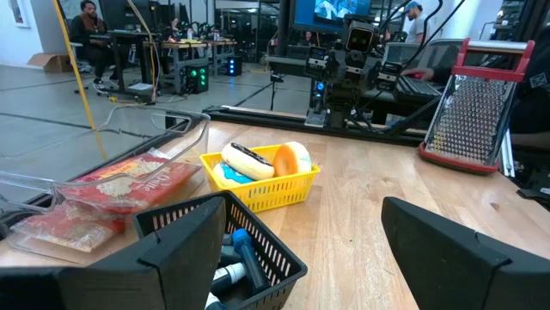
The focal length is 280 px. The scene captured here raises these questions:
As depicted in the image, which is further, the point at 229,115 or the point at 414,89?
the point at 414,89

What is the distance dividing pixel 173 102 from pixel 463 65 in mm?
3861

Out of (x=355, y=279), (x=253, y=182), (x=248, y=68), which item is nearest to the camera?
(x=355, y=279)

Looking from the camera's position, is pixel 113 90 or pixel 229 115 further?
pixel 113 90

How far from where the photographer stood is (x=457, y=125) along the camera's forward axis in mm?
576

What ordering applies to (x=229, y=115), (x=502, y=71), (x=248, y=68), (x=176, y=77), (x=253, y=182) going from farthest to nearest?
(x=248, y=68)
(x=176, y=77)
(x=229, y=115)
(x=502, y=71)
(x=253, y=182)

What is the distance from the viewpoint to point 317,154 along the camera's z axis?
23.78 inches

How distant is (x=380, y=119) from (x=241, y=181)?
0.798 metres

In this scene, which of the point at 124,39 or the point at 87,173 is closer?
the point at 87,173

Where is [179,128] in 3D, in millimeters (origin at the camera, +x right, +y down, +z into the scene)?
(-232, -70, 658)

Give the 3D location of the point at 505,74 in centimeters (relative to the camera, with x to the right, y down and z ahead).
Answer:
(42.6, -15.7, 51.4)

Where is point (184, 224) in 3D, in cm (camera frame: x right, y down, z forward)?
(-2.7, 1.9, 8.1)

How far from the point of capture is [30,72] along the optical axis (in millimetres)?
4905

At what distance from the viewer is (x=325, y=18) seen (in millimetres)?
1068

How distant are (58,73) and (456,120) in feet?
20.514

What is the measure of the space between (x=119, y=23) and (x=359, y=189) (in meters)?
4.290

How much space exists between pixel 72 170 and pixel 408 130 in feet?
7.525

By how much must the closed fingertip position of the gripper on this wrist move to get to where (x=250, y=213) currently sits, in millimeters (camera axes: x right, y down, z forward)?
(-39, 40, 195)

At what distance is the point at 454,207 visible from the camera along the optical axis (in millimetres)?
445

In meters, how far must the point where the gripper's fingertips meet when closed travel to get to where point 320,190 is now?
0.361

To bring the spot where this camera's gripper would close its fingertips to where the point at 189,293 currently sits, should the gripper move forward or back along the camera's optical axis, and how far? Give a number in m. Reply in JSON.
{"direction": "back", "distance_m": 0.035}

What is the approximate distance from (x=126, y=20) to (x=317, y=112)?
3.934 m

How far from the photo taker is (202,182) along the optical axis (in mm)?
457

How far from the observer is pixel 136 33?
3.660 metres

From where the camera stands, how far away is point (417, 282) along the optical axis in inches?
3.33

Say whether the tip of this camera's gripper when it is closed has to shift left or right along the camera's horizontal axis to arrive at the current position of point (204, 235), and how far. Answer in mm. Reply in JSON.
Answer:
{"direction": "left", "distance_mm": 32}

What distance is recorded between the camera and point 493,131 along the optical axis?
0.548 metres
